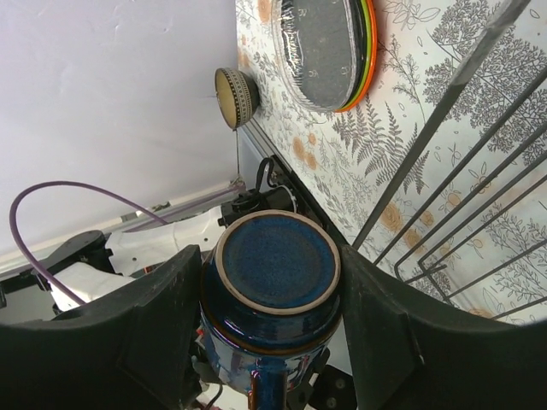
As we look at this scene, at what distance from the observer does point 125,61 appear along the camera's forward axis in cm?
60.9

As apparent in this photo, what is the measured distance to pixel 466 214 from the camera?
0.292 meters

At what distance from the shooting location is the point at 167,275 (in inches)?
4.13

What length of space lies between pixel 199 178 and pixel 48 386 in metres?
0.869

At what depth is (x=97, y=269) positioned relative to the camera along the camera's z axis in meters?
0.477

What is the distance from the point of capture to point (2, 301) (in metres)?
0.934

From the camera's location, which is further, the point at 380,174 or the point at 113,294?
the point at 380,174

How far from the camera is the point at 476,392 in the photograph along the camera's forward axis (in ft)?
0.176

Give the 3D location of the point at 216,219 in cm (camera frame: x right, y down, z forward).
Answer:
(-9.5, 1.7, 55.7)

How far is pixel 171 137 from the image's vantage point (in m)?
0.770

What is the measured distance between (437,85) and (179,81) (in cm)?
54.3

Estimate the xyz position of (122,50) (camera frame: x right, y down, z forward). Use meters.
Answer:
(-0.269, -0.282, 0.593)

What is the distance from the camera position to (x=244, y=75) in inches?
23.99

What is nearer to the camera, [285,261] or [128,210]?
[285,261]

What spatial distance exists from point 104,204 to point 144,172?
138 mm

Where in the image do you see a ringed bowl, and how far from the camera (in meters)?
[237, 96], 0.585 meters

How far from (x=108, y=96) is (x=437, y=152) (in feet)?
1.959

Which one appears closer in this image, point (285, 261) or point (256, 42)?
point (285, 261)
